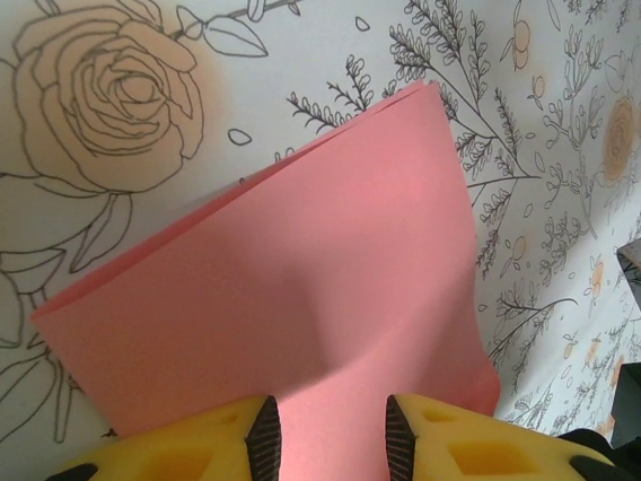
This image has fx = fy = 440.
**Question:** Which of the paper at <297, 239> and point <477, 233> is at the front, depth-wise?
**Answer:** the paper at <297, 239>

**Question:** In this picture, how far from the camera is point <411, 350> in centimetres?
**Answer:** approx. 12.1 centimetres

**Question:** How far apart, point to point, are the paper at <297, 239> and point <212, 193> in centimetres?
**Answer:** approx. 2.0 centimetres

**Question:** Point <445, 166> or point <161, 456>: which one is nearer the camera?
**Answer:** point <161, 456>

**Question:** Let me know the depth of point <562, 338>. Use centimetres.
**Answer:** approx. 20.4 centimetres

